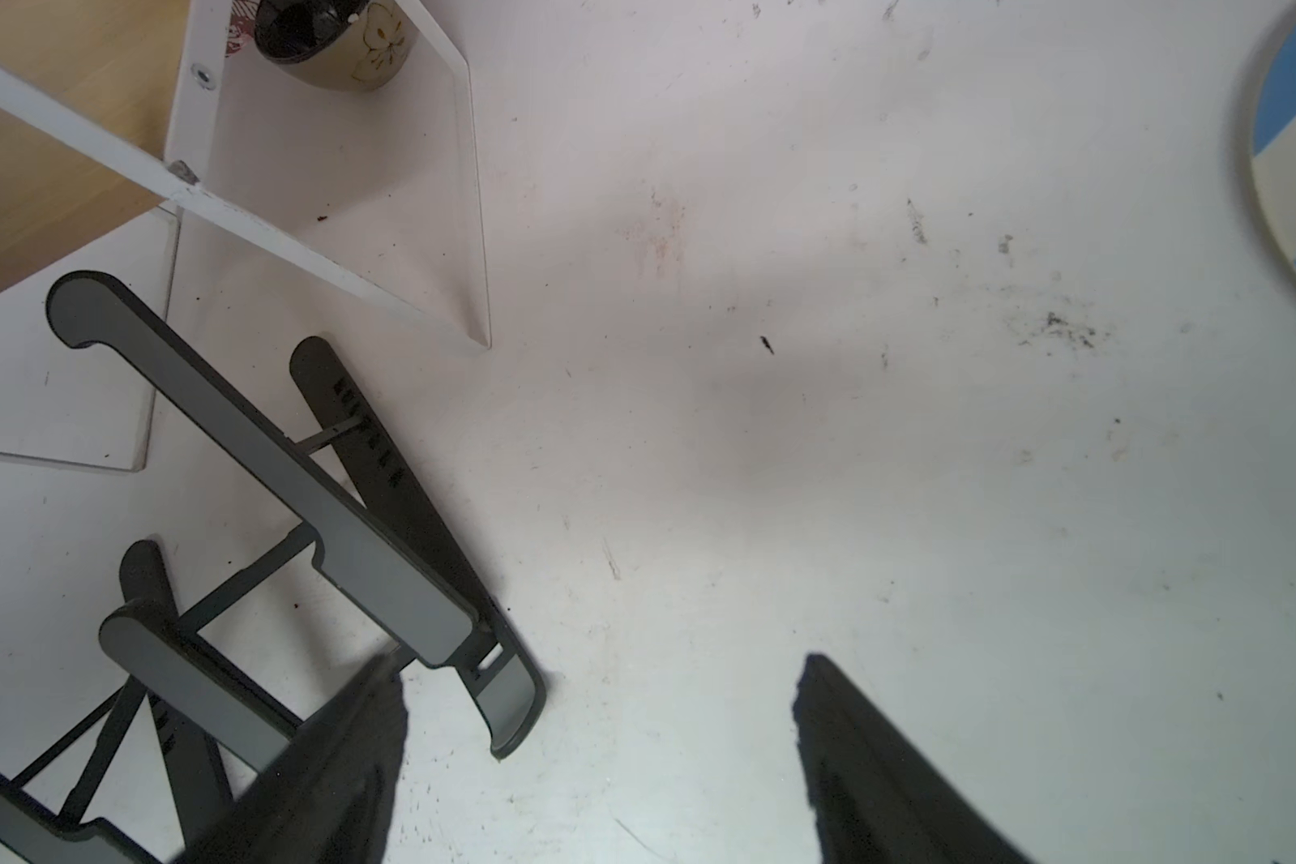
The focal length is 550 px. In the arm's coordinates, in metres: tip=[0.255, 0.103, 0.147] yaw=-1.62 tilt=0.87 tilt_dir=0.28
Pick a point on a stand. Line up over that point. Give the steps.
Stand: pixel (322, 498)
Where the gripper would land: (723, 630)
Error right in the picture ≈ -0.139 m
Error up in the picture ≈ 0.044 m
Picture right, in the arm's axes = (cos(yaw), sin(yaw)) = (cos(-1.62), sin(-1.62)) = (-0.049, -0.999)
Picture up, in the arm's axes = (-sin(yaw), cos(yaw)) = (0.999, -0.049)
Move = error right × picture right + error up × picture up = -0.139 × (-0.049, -0.999) + 0.044 × (0.999, -0.049) = (0.051, 0.137) m
Target = tip + move = (0.255, 0.103) + (0.051, 0.137) = (0.306, 0.240) m
Length of the move = √(0.051² + 0.137²) = 0.146 m
Lined up to begin with (within 0.02 m)? 0.146 ≥ 0.02, so no
